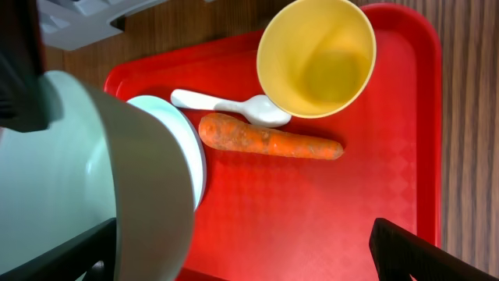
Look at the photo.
Query: Please indicate whether the gripper jaws are to the right or left of the red tray at (288,211) in the image.
Result: Left.
Query: is the carrot right of my fingertips?
Result: No.
Query: vertically in the picture, does the carrot go down or up to reach the red tray at (288,211)?
Result: Down.
